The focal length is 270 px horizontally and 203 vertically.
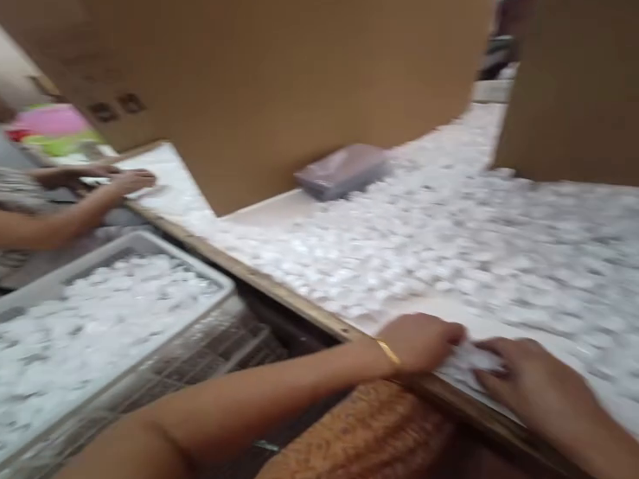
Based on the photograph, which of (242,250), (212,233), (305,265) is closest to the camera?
(305,265)

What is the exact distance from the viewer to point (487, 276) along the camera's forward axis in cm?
42.6

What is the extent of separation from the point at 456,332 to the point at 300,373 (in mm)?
185

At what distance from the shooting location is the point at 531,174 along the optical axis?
22.51 inches

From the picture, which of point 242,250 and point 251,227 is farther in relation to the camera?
point 251,227

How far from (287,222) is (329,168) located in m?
0.195

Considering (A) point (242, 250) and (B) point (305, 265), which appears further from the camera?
(A) point (242, 250)

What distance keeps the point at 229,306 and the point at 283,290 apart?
206mm

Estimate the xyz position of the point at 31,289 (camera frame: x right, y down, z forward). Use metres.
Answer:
(-0.706, 0.161, 0.595)

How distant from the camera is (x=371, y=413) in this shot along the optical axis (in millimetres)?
412

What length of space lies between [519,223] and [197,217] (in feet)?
2.051

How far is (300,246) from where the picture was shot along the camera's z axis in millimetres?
511

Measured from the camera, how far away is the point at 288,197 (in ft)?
2.111

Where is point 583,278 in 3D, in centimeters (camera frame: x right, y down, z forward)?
(35.9, 7.2, 41.4)

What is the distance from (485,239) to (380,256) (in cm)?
16.7

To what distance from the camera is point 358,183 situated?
2.112 ft

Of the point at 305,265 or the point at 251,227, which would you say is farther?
the point at 251,227

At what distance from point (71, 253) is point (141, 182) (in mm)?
361

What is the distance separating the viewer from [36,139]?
1.156 metres

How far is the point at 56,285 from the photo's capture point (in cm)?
61.9

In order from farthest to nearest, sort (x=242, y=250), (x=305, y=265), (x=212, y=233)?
(x=212, y=233) > (x=242, y=250) > (x=305, y=265)

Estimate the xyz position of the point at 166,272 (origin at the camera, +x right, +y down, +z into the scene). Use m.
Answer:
(-0.401, 0.112, 0.673)

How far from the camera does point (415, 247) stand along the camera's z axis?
478mm
